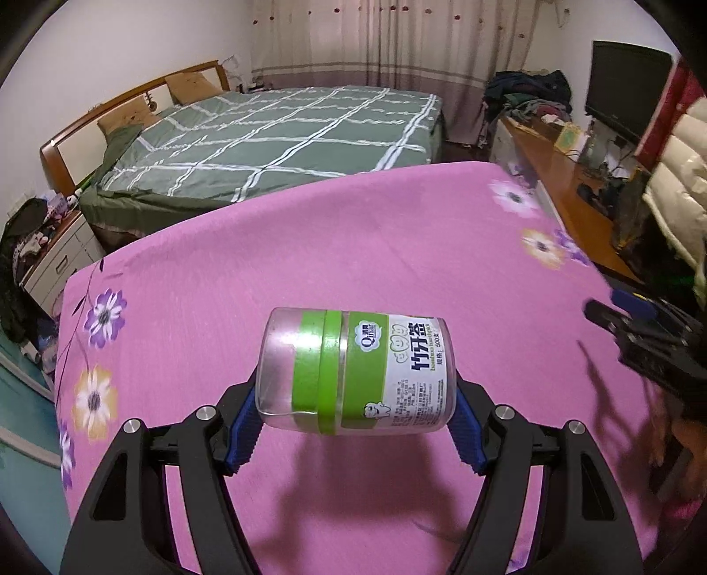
### i need the depth for the toothpick jar
A rough figure will do. Write numbers in words.
Eighty-six millimetres.

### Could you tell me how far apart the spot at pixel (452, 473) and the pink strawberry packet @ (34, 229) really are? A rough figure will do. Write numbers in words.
Not in this picture.

### Which is at a greater distance from the camera, the green plaid bed @ (283, 133) or the spot at pixel (436, 509)?
The green plaid bed @ (283, 133).

